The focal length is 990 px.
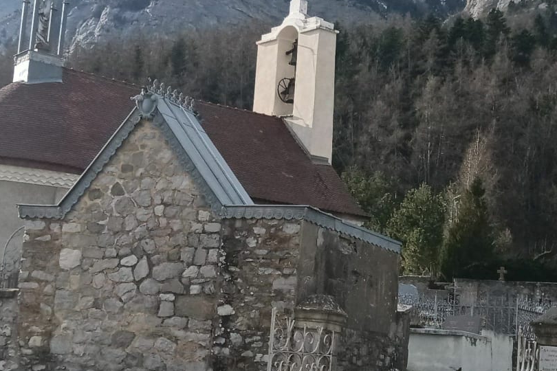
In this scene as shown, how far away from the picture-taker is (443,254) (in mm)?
35208

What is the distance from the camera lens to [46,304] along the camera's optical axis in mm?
13268

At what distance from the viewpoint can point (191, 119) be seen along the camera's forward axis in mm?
14353

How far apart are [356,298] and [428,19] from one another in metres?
50.7

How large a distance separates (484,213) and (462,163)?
14074 mm

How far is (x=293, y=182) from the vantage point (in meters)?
24.4

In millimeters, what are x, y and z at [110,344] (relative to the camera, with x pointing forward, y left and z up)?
(12860, 2198, -2081)

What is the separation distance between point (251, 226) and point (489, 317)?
19.4m

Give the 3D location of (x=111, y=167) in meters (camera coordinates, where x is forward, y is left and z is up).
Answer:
(13.34, 2.25, 0.25)

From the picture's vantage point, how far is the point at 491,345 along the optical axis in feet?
66.8

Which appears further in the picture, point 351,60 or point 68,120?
point 351,60

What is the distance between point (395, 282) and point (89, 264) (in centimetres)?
506

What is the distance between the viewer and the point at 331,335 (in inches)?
463

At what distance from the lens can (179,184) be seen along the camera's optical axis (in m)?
12.9

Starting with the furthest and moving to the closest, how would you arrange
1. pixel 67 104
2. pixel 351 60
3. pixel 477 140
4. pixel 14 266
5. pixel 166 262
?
1. pixel 351 60
2. pixel 477 140
3. pixel 67 104
4. pixel 14 266
5. pixel 166 262

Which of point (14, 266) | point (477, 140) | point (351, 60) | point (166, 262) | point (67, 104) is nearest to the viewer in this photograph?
point (166, 262)

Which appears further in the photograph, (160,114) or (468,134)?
(468,134)

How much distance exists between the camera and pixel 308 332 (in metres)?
11.8

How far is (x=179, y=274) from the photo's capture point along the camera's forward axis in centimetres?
1267

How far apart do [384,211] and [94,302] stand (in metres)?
28.7

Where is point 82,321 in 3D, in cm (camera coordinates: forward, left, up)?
(1307, 260, -182)

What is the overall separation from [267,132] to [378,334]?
39.9ft

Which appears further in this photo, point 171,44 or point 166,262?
point 171,44
